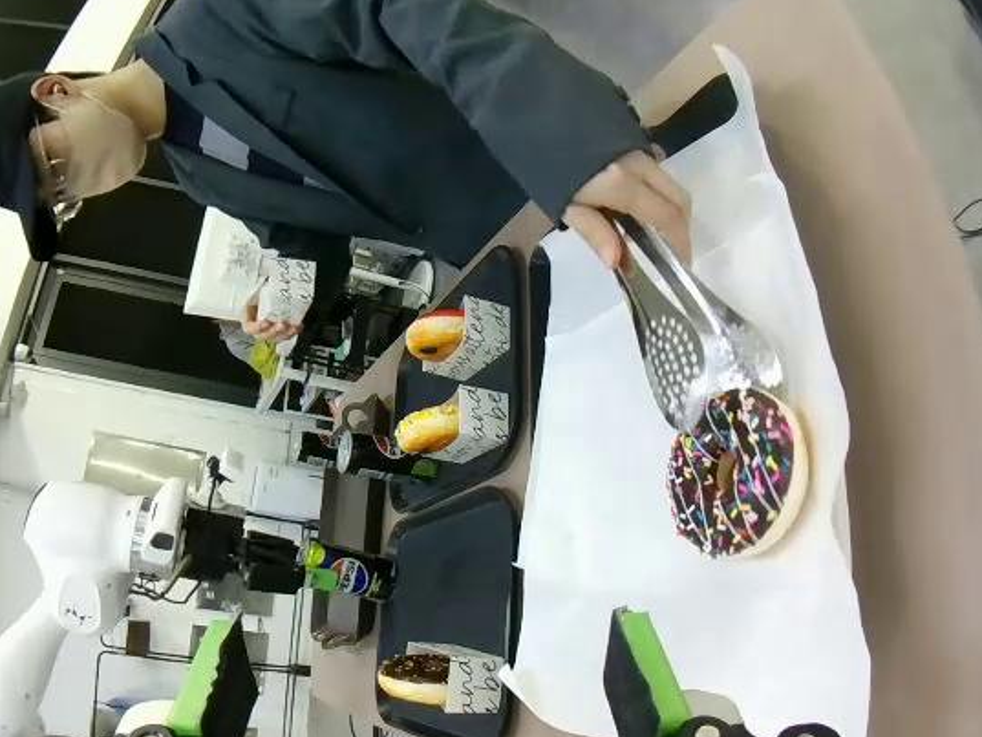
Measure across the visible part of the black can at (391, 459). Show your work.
Real size ≈ 12.1 cm
Edges: (336, 450), (437, 468)
Size in pixels = √((437 − 336)² + (468 − 450)²) = 103 px
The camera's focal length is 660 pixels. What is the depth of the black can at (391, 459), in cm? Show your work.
Depth = focal length × real size ÷ size in pixels = 660 × 12.1 ÷ 103 = 77.5 cm
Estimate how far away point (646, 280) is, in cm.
37.1
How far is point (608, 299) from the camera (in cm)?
51.2
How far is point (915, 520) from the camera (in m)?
0.250
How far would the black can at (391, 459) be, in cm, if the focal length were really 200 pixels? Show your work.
Depth = focal length × real size ÷ size in pixels = 200 × 12.1 ÷ 103 = 23.5 cm
